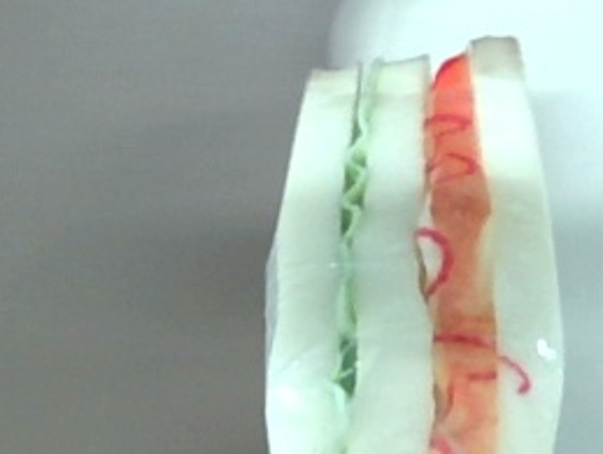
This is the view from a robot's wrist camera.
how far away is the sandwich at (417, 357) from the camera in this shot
0.131m
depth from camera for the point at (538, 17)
0.260m
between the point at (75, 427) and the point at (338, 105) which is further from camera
the point at (75, 427)
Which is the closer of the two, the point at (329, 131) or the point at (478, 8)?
the point at (329, 131)
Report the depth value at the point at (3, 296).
0.298m
